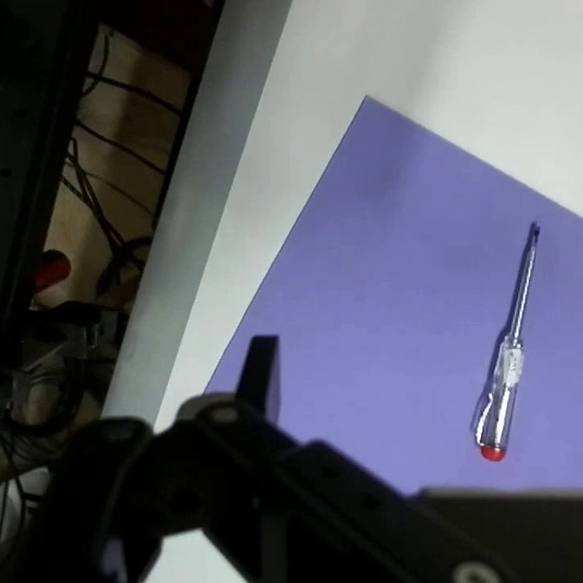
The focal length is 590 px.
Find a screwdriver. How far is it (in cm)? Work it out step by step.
Position in the image: (508, 364)
Endpoints: (485, 458), (532, 222)
Apparent size = √((532 - 485)² + (458 - 222)²) = 241 px
Real size ≈ 14.3 cm
Depth = focal length · real size / apparent size = 590 · 14.3 / 241 = 35.0 cm
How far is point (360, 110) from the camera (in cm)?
32.4
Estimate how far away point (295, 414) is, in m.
0.363
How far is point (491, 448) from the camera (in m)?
0.357
